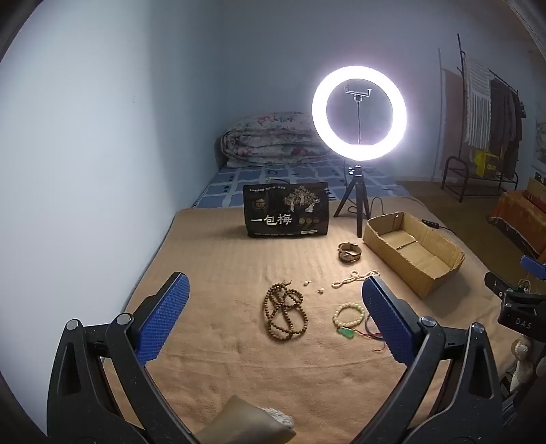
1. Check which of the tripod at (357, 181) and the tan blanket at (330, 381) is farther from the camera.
the tripod
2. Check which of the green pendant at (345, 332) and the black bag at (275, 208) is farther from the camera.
the black bag
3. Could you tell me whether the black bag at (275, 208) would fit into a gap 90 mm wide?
no
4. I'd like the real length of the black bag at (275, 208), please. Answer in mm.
233 mm
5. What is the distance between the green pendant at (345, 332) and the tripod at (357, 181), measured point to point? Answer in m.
0.411 m
